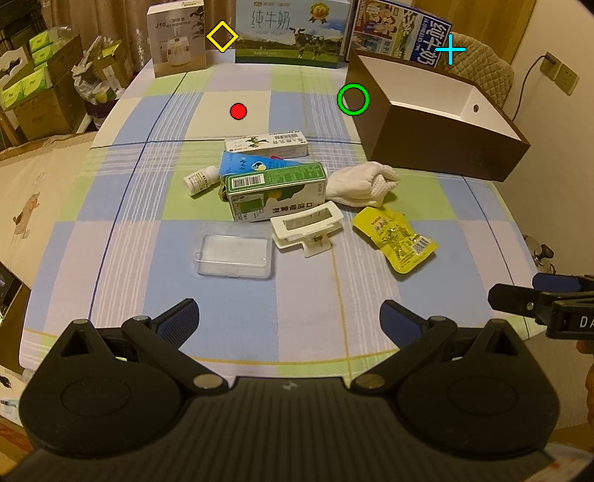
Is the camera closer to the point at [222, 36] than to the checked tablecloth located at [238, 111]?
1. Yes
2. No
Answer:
2.
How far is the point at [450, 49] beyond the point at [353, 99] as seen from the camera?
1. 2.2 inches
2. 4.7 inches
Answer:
2.
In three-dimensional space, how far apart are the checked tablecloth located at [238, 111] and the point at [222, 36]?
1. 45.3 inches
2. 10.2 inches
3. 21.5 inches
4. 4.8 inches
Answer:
3.
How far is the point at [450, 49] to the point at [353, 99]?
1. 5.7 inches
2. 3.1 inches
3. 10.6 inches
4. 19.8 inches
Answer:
4.
